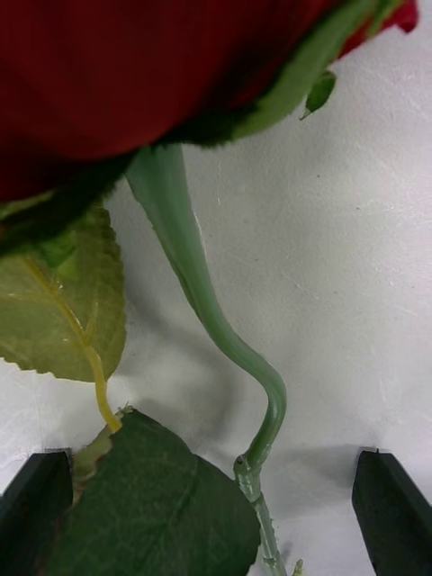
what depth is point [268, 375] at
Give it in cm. ~9.0 cm
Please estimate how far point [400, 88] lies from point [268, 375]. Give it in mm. ~69 mm
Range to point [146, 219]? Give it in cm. ~7.6 cm
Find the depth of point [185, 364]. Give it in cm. ~9.0 cm
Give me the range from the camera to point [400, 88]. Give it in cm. ~6.8 cm
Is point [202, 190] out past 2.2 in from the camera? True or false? true
